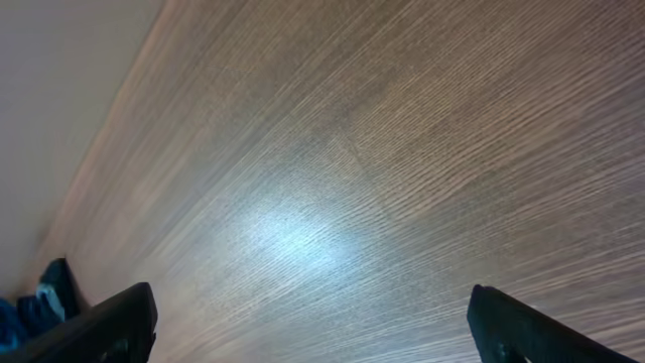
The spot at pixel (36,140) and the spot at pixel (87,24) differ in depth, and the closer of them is the spot at pixel (87,24).
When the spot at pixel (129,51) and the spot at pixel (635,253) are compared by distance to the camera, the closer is the spot at pixel (635,253).
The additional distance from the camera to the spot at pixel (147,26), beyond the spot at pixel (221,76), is 2.4 inches.
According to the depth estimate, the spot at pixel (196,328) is 17.4 inches from the camera.
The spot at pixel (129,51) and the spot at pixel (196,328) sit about 15.3 inches from each other.
